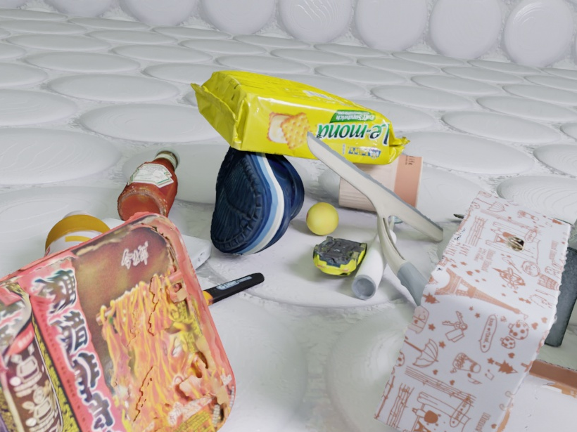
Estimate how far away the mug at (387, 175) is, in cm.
89.4
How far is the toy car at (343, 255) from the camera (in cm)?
71.1
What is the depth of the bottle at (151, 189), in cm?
81.7
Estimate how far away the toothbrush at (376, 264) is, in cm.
75.1
